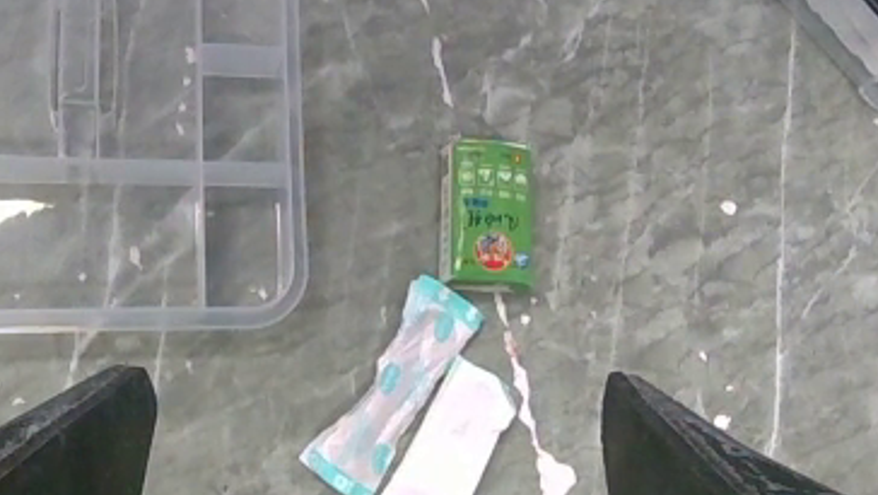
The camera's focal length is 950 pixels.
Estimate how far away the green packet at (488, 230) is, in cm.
38.1
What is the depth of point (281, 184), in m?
0.368
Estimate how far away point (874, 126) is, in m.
0.449
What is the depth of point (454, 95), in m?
0.395
